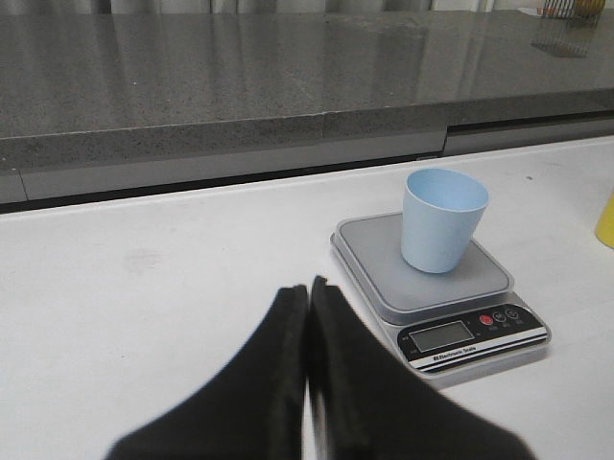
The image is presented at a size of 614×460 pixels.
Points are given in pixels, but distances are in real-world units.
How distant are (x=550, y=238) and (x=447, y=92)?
0.887ft

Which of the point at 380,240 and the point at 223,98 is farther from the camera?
the point at 223,98

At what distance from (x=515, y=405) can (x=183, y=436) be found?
0.400 m

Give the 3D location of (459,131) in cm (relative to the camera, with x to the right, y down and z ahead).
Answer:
(24.2, -12.3, 75.5)

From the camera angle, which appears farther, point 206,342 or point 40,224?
point 40,224

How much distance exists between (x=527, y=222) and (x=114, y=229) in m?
0.515

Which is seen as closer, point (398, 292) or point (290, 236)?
point (398, 292)

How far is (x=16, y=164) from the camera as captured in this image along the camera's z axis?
534 millimetres

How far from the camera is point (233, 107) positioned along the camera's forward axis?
62.4 centimetres

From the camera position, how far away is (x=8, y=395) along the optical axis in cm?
36.8

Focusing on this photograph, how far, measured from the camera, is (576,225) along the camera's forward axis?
0.617 meters

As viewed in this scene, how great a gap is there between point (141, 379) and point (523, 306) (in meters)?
0.353

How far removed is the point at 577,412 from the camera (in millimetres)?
386

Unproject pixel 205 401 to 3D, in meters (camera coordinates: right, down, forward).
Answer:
(-0.015, 0.028, 0.069)

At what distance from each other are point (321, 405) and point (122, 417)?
0.328 metres

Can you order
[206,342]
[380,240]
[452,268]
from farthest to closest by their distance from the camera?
[380,240], [452,268], [206,342]

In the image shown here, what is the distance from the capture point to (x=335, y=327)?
98 mm

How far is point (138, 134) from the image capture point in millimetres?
561

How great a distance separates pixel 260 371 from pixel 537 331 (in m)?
0.421

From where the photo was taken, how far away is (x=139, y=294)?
1.531 feet

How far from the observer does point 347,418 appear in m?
0.065

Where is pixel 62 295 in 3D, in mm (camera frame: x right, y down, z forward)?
(-237, 84, 460)

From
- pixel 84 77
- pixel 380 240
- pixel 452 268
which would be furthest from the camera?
pixel 84 77
